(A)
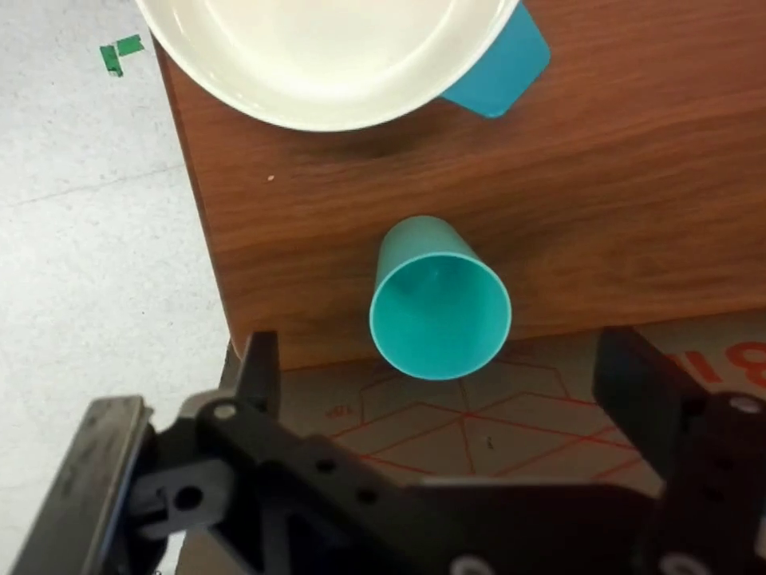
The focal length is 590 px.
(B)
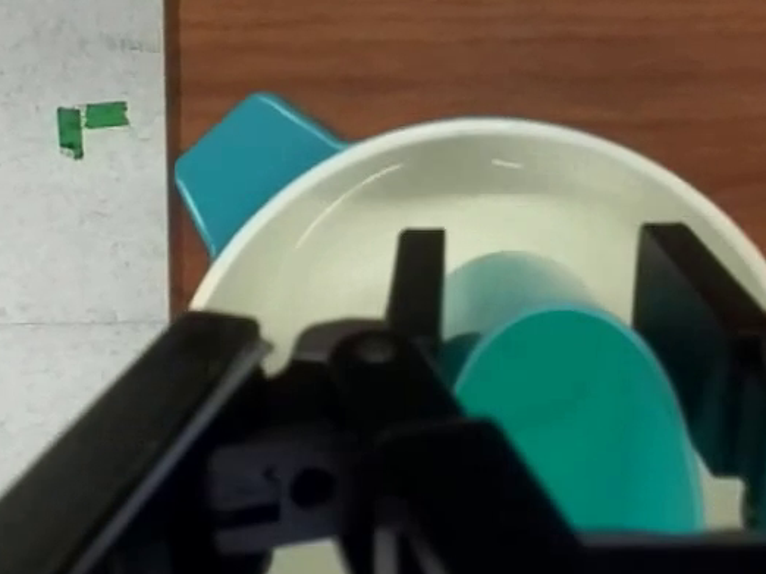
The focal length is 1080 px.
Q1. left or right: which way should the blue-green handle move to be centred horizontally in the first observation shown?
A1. left

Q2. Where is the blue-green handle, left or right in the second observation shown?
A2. left

